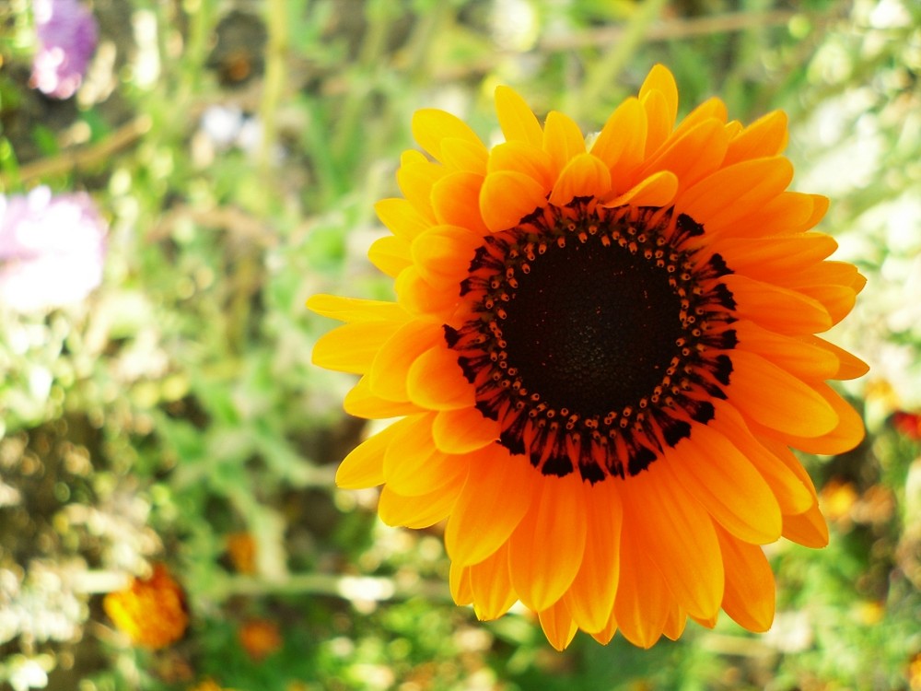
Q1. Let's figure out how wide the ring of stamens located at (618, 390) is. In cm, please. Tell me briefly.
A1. Looks like 3.7 centimetres.

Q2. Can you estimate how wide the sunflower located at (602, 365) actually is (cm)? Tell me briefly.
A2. 6.8 centimetres

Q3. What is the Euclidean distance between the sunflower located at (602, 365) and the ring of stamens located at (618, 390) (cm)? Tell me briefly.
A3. Straight line: 0.4 centimetres.

